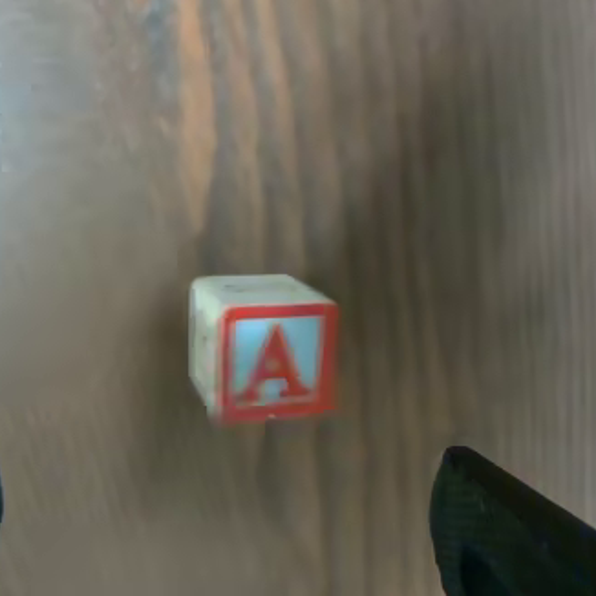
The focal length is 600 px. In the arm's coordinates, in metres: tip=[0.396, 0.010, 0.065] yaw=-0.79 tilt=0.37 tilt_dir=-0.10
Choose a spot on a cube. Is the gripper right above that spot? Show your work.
Cube: at (262, 315)
Going straight down, the gripper lands at: (129, 329)
Error right in the image: about 0.027 m
Error up in the image: about 0.011 m
Image right, in the arm's axes = (cos(yaw), sin(yaw)) = (cos(-0.79), sin(-0.79)) = (0.704, -0.710)
Image up, in the arm's axes = (-sin(yaw), cos(yaw)) = (0.710, 0.704)
Move = error right * image right + error up * image up = 0.027 * (0.704, -0.710) + 0.011 * (0.710, 0.704) = (0.027, -0.011) m
Target = tip + move = (0.396, 0.010) + (0.027, -0.011) = (0.423, -0.001) m
Distance to move = sqrt(0.027^2 + (-0.011)^2) = 0.029 m
Lined up (within 0.02 m)? 0.029 >= 0.02, so no
